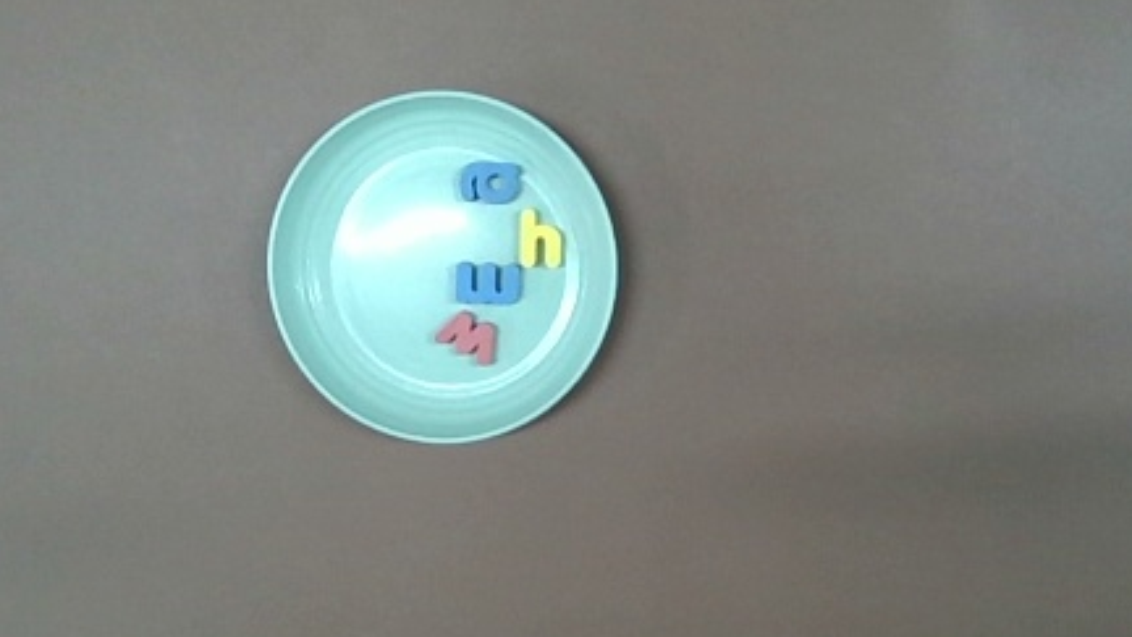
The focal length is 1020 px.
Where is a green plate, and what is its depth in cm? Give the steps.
Pixel: (433, 184)
Endpoints: (268, 267), (617, 267)
Span in pixels = 617 - 268 = 349 px
True span ≈ 19.9 cm
Distance from the camera = focal length × true span / span in pixels = 1020 × 19.9 / 349 = 58.2 cm
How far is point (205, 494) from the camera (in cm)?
61.9
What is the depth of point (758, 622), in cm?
61.7
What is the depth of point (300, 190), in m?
0.579
